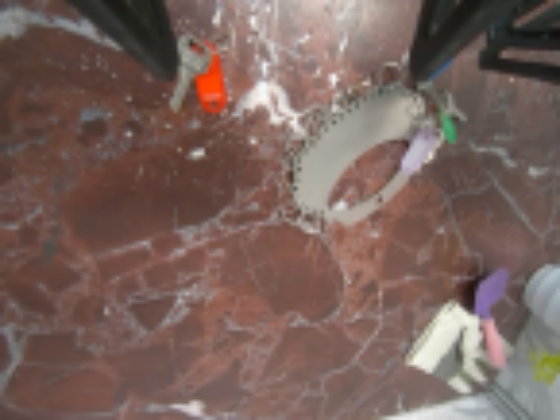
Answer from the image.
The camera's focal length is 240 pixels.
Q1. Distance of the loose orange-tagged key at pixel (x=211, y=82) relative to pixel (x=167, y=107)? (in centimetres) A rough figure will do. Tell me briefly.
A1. Somewhere around 4 centimeters.

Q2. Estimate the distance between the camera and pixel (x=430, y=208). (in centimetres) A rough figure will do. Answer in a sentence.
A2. It's roughly 31 centimeters from the lens.

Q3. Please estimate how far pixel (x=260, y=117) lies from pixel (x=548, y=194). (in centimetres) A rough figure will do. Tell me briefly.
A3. 49 centimeters

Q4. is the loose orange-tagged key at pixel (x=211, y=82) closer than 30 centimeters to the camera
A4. Yes

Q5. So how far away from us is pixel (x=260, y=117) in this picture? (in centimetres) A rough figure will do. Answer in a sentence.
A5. That's 22 centimeters.

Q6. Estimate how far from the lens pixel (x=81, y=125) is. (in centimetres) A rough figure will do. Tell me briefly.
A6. About 19 centimeters from the camera.

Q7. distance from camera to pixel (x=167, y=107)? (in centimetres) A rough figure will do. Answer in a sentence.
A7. It's roughly 20 centimeters from the lens.

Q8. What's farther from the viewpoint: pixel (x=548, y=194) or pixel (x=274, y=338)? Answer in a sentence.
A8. That's pixel (x=548, y=194).

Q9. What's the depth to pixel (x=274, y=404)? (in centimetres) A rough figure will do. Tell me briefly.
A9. Looks like 34 centimeters.

